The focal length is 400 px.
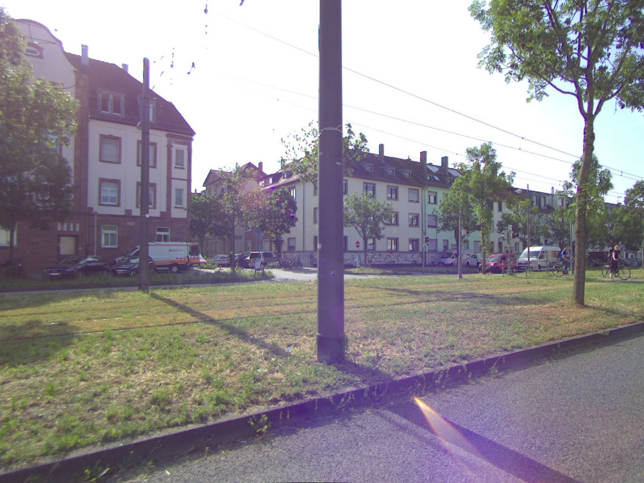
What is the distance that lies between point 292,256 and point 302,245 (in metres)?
2.92

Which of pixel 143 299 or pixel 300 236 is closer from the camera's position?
pixel 143 299

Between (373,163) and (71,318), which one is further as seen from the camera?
(373,163)

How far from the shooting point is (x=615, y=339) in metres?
6.74

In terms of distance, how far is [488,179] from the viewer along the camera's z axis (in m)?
25.5

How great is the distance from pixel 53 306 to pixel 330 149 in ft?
27.2

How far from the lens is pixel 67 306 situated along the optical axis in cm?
943

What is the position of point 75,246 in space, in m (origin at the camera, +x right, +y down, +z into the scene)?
(-20.48, 0.36, 32.44)

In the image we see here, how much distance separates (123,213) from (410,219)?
3419 cm

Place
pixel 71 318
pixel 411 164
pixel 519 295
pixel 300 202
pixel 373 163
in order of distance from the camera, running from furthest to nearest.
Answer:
1. pixel 411 164
2. pixel 373 163
3. pixel 300 202
4. pixel 519 295
5. pixel 71 318

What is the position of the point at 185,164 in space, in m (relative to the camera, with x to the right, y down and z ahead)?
(-12.30, -6.64, 35.51)

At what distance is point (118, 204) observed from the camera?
32321 mm

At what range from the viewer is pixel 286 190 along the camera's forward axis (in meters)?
43.7

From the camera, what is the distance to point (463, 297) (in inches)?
448

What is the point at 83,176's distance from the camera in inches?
1209

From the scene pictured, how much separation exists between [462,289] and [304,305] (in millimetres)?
6845

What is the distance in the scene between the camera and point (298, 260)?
42.0 m

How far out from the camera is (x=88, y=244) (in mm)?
31109

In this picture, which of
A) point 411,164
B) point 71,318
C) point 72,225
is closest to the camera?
point 71,318

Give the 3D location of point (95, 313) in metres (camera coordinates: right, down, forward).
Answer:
(-4.78, 1.47, 8.26)

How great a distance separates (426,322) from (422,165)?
178 feet

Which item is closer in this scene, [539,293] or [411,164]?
[539,293]

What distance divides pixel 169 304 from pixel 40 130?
22.9ft
